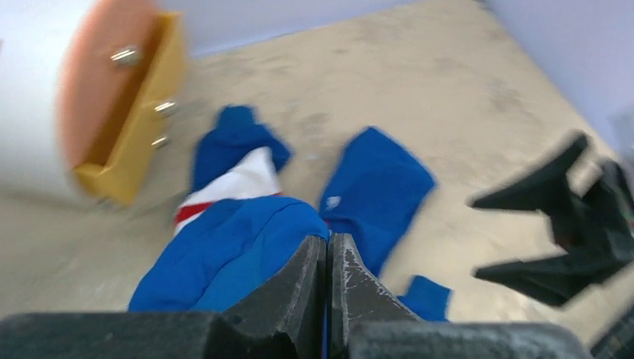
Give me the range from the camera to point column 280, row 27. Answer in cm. 71.9
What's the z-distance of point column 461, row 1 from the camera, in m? 0.872
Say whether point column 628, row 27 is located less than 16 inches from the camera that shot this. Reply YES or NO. NO
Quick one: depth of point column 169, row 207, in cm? 54.6
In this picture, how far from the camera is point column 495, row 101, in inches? 29.5
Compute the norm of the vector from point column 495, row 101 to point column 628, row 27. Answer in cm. 26.6
